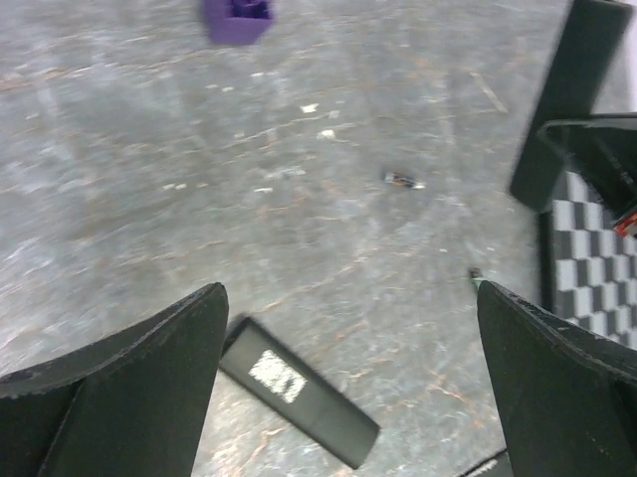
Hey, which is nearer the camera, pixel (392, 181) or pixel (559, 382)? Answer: Pixel (559, 382).
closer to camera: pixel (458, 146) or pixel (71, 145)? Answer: Pixel (71, 145).
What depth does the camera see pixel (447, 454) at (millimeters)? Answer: 401 millimeters.
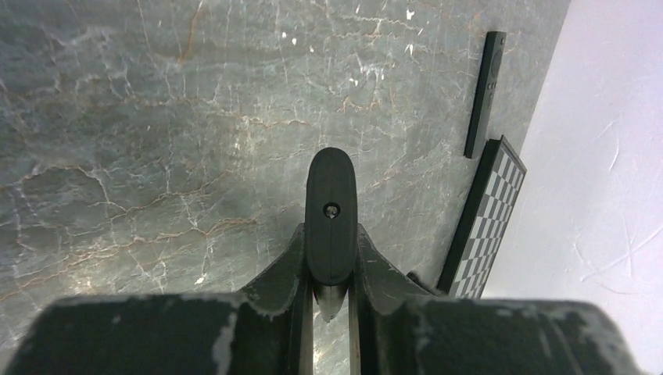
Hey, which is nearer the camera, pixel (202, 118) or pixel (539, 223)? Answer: Pixel (202, 118).
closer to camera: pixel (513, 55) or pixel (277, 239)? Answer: Pixel (277, 239).
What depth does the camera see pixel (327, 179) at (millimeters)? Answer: 100 millimeters.
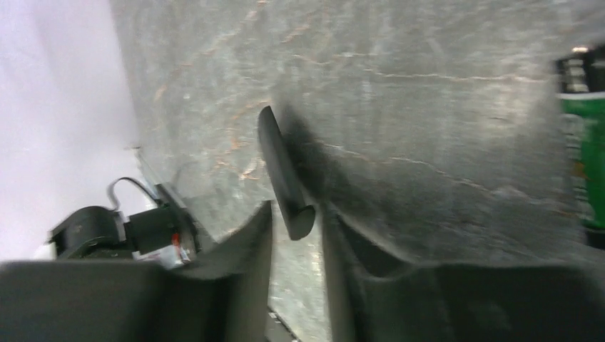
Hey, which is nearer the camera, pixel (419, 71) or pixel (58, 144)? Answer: Pixel (419, 71).
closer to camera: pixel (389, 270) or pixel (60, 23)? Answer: Pixel (389, 270).
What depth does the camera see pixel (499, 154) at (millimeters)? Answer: 86 millimeters.
